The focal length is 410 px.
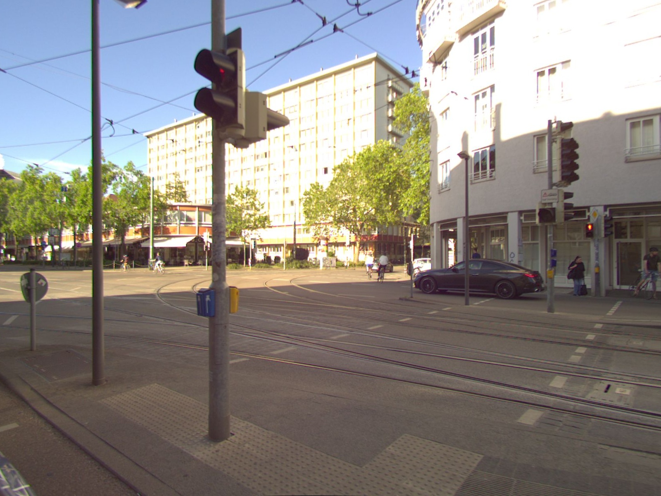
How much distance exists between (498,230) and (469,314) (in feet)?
42.9

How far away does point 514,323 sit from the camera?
392 inches

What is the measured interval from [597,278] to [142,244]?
53.1 m

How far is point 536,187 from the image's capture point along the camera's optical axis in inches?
702

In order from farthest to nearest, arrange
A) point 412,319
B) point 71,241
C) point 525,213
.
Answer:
1. point 71,241
2. point 525,213
3. point 412,319

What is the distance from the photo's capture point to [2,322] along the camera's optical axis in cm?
1239

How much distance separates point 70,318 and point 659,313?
57.6 ft

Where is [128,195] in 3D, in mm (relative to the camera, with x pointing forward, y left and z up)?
(49978, 25037, 6314)

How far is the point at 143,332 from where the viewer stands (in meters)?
9.97

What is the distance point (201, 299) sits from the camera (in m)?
18.7

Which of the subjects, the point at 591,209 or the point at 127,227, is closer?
the point at 591,209

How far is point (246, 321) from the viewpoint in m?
11.3

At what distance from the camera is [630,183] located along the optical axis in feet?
51.9

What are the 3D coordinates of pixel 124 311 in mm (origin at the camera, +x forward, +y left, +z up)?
(14673, 7469, -2235)

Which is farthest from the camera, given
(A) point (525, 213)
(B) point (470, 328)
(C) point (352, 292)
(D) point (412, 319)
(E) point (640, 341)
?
(C) point (352, 292)

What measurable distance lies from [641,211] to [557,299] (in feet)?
19.3

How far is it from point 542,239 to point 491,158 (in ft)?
14.9

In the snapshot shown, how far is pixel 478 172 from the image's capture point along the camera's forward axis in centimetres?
2101

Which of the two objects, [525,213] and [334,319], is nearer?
[334,319]

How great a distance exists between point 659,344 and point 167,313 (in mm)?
12591

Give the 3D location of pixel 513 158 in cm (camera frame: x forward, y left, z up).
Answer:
(1853, -807, 384)

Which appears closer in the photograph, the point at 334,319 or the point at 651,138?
the point at 334,319

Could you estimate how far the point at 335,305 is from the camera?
49.7 ft
